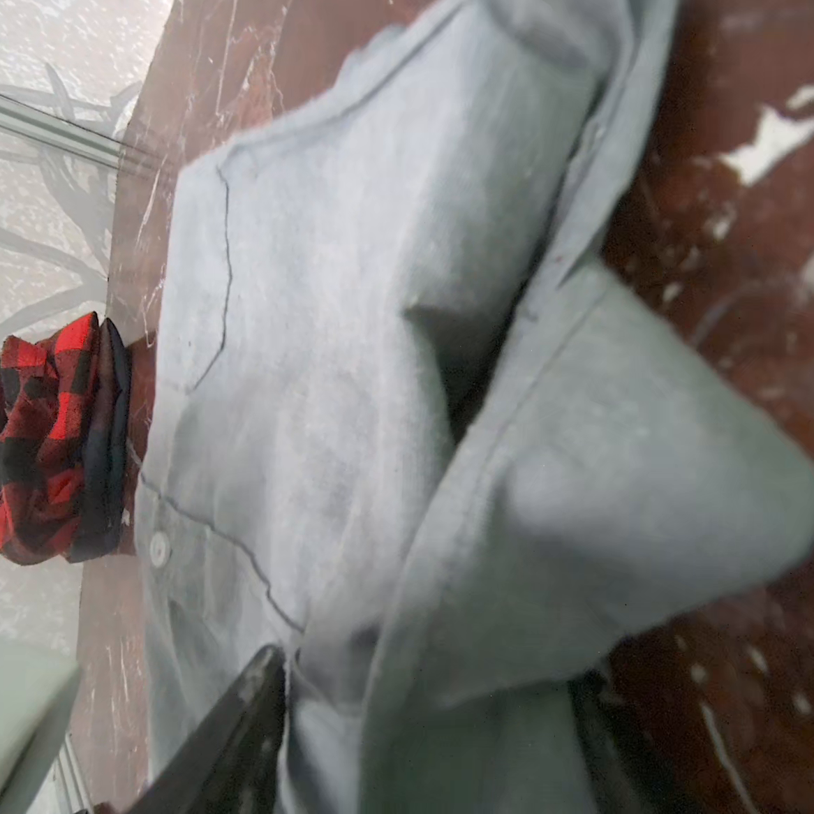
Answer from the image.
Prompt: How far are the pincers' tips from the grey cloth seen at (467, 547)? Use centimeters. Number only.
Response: 3.7

